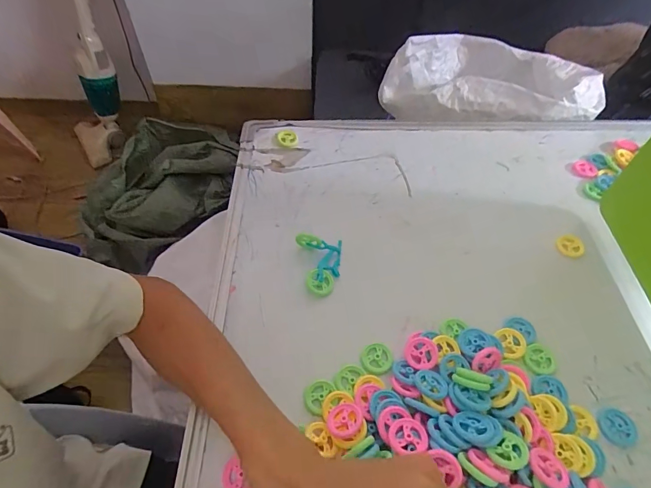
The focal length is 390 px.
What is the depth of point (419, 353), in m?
0.357
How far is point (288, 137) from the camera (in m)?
0.564
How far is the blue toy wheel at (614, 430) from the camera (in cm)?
33.2
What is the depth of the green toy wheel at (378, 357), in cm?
36.5
